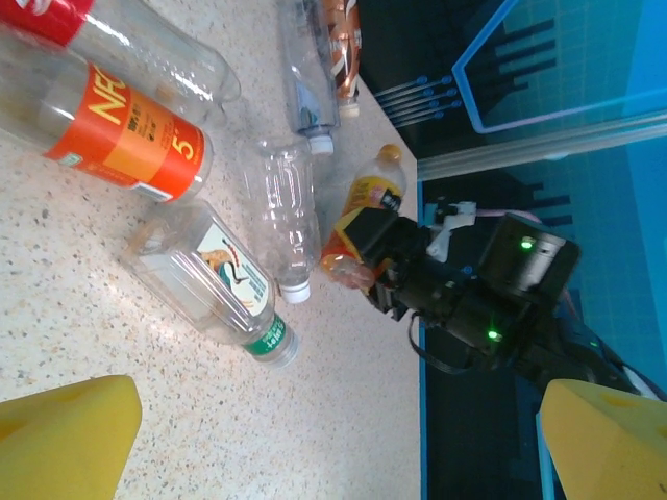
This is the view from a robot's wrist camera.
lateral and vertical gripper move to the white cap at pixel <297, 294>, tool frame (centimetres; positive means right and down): [-4, 15]
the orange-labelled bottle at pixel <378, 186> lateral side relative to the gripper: right
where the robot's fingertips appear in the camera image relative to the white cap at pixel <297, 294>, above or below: below
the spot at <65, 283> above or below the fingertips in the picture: above
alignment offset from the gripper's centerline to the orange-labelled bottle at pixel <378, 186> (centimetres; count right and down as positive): [4, 8]
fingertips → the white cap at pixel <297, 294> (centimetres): 32
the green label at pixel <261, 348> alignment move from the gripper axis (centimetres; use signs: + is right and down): [-6, 15]
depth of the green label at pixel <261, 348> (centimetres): 33
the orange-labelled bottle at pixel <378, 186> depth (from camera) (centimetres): 47
